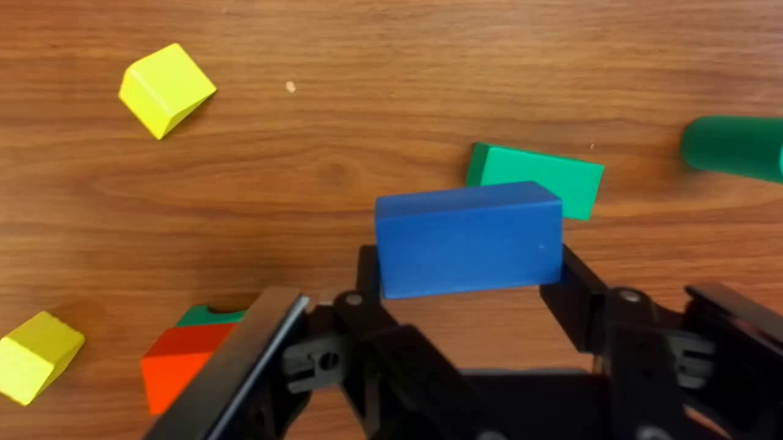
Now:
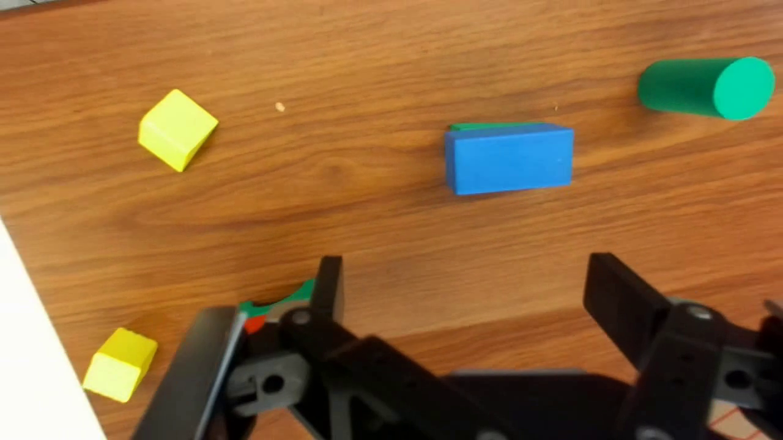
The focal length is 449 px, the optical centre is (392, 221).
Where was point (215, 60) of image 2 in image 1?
[227, 21]
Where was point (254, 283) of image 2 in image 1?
[217, 284]
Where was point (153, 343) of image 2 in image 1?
[79, 337]
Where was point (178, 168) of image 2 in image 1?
[158, 135]
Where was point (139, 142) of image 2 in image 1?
[120, 95]
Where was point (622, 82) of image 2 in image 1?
[665, 131]
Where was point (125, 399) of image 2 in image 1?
[26, 401]
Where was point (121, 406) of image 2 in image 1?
[22, 408]
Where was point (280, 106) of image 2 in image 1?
[291, 86]
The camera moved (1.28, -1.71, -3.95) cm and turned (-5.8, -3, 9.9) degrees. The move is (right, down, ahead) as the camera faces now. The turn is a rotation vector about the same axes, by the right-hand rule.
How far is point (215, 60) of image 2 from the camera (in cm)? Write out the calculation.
Same point in image 1: (227, 21)
Lens distortion: small
Without the rotation = (227, 21) rotated by (5.8, 3, -9.9) degrees = (209, 0)
Parallax in y = 0 - 60 = -60 px
Pixels from centre = 0 - 221 = -221 px
Depth = (focal length * move down - pixels from centre * move ahead) / parallax = (449 * (-1.71) - (-221) * (-3.95)) / (-60) = (-767.79 - 872.95) / (-60) = -1640.74 / (-60) = 27.3 cm
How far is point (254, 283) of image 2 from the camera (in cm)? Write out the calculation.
Same point in image 1: (217, 284)
Lens distortion: small
Without the rotation = (217, 284) rotated by (5.8, 3, -9.9) degrees = (254, 264)
Parallax in y = 264 - 283 = -19 px
Pixels from centre = 264 - 221 = 43 px
Depth = (focal length * move down - pixels from centre * move ahead) / parallax = (449 * (-1.71) - 43 * (-3.95)) / (-19) = (-767.79 - (-169.85)) / (-19) = -597.94 / (-19) = 31.5 cm
